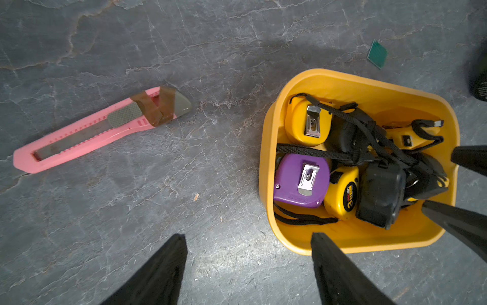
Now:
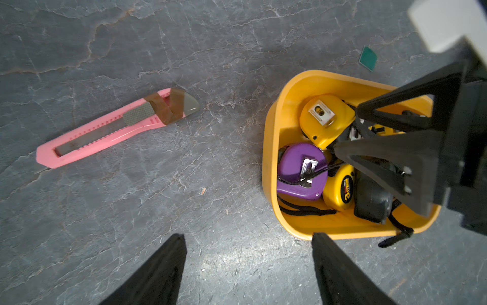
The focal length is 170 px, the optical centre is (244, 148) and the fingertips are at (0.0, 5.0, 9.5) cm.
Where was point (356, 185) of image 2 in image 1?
[360, 191]
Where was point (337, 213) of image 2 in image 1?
[339, 222]
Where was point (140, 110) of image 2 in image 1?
[126, 111]
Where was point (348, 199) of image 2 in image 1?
[351, 207]
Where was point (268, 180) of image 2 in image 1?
[265, 186]
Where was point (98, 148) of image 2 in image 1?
[81, 152]
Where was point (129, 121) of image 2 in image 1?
[115, 122]
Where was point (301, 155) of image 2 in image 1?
[301, 161]
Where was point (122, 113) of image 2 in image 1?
[107, 114]
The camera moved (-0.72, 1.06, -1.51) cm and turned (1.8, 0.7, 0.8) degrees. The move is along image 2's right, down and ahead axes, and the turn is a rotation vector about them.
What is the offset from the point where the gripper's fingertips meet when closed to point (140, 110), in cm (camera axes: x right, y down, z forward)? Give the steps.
Same point in image 1: (126, 111)
Lens distortion: small
Corrected for the turn = (126, 111) rotated by (-1.8, -0.7, -0.8) degrees = (123, 118)
Disparity in x = 123 − 140 = -17 px
Pixels from centre = 123 − 244 = -121 px
Depth = (focal length × move right − pixels from centre × move ahead) / disparity = (170 × (-0.72) − (-121) × (-1.51)) / (-17) = (-122.4 − 182.71) / (-17) = -305.11 / (-17) = 17.9 cm
Right of the camera ≈ -11.0 cm
Down from the camera ≈ -3.7 cm
Offset = (right, down, depth) − fingertips = (-11.0, -3.7, 17.9) − (0.0, 5.0, 9.5) = (-11.0, -8.7, 8.4) cm
Would the fingertips close on that exact spot? no
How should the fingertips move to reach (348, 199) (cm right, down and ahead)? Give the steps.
Same point in image 1: (351, 207)
Lens distortion: small
Corrected for the turn = (351, 207) rotated by (-1.8, -0.7, -0.8) degrees = (350, 211)
Disparity in y = 211 − 199 = 12 px
Pixels from centre = 211 − 148 = 63 px
Depth = (focal length × move down − pixels from centre × move ahead) / disparity = (170 × 1.06 − 63 × (-1.51)) / 12 = (180.2 − (-95.13)) / 12 = 275.33 / 12 = 22.9 cm
Right of the camera ≈ 13.9 cm
Down from the camera ≈ 6.4 cm
Offset = (right, down, depth) − fingertips = (13.9, 6.4, 22.9) − (0.0, 5.0, 9.5) = (13.9, 1.4, 13.4) cm
Would the fingertips close on that exact spot? no
